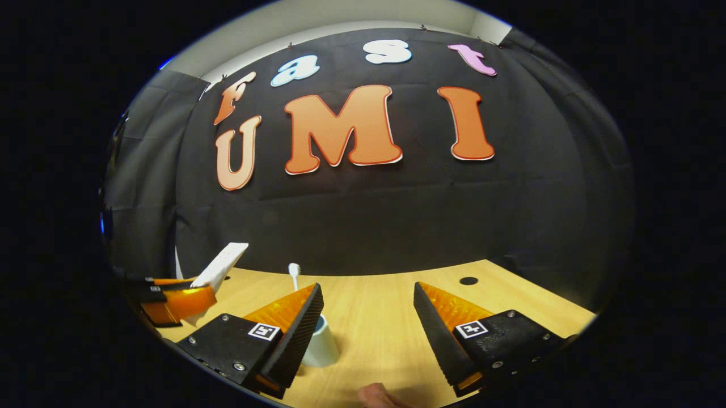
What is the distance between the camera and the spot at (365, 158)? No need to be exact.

492 mm.

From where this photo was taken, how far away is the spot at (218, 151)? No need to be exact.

553 mm.

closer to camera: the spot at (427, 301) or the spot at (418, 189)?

The spot at (427, 301).

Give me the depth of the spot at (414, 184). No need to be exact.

494 mm.

